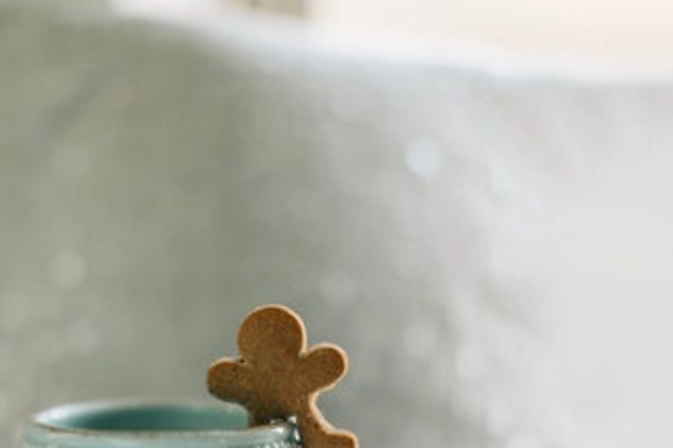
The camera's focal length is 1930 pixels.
How far off is the mug rim from whoever took this picture, in mm?
=> Around 643 millimeters.
Please compute the straight-line distance between the mug rim at [151, 405] and the point at [86, 42]. Measure in mm.
=> Around 160 millimeters.
Let me know the depth of the point at [86, 42]. Measure in mm.
=> Around 721 millimeters.
Give me the range from the camera to the point at [655, 142]. Measure in mm.
=> Around 699 millimeters.
